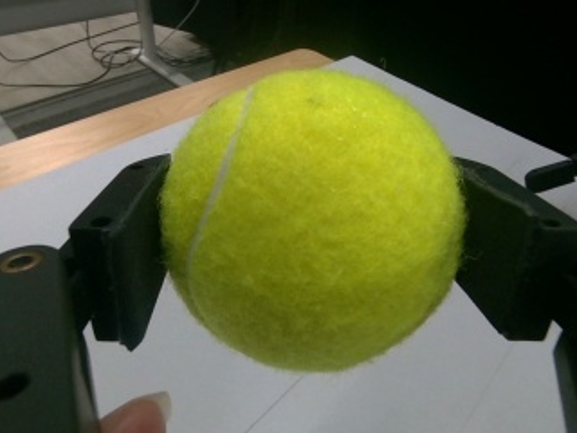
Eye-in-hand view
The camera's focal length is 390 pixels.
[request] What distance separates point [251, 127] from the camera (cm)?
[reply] I'd say 8.0 cm.
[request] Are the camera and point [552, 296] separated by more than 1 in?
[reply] yes
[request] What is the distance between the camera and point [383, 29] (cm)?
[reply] Its depth is about 132.0 cm.
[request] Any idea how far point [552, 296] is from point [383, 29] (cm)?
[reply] approx 142.1 cm
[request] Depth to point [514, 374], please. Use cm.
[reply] Around 28.2 cm.
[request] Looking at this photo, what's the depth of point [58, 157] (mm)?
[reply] 417 mm, roughly.
